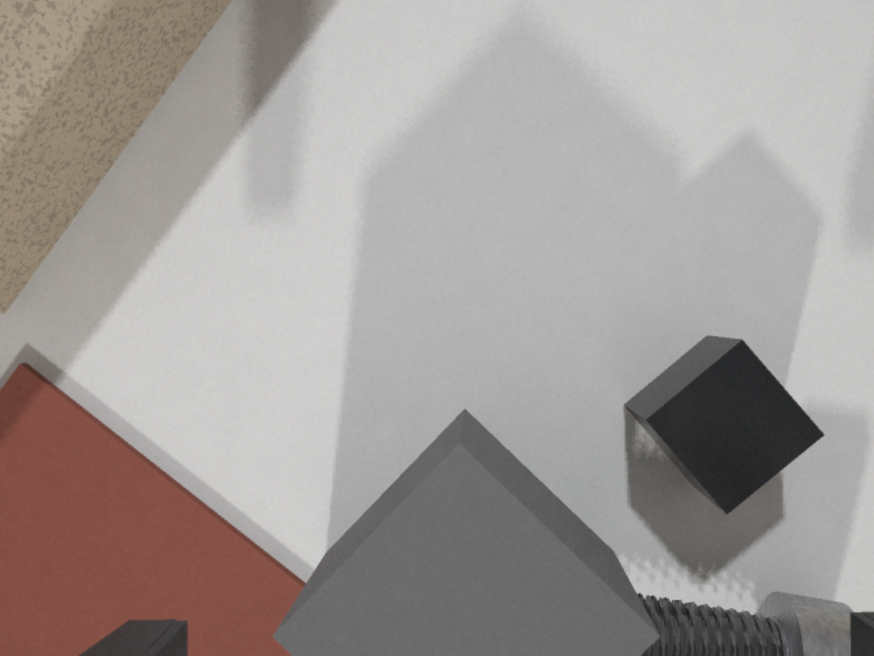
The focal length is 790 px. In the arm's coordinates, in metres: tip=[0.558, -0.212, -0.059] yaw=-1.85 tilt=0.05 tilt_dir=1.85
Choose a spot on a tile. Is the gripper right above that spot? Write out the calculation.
Tile: pixel (116, 541)
Going straight down, the gripper lands at: (508, 568)
Error right in the picture ≈ -0.082 m
Error up in the picture ≈ 0.006 m
Picture right, in the arm's axes = (cos(yaw), sin(yaw)) = (cos(-1.85), sin(-1.85)) = (-0.276, -0.961)
Picture up, in the arm's axes = (-sin(yaw), cos(yaw)) = (0.961, -0.276)
Move = error right × picture right + error up × picture up = -0.082 × (-0.276, -0.961) + 0.006 × (0.961, -0.276) = (0.028, 0.077) m
Target = tip + move = (0.558, -0.212) + (0.028, 0.077) = (0.586, -0.135) m
Length of the move = √(0.028² + 0.077²) = 0.082 m
Lined up (within 0.02 m)? 0.082 ≥ 0.02, so no
